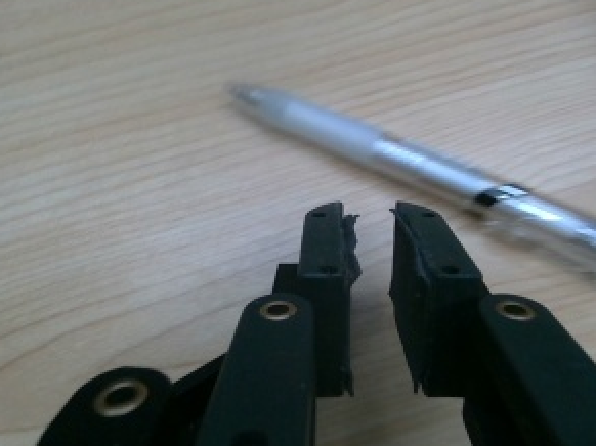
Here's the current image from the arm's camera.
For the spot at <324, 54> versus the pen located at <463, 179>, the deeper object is the spot at <324, 54>.
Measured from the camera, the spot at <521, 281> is 4.6 in away.
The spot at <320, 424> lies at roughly 4.2 in from the camera.
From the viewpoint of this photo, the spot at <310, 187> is 5.3 in away.
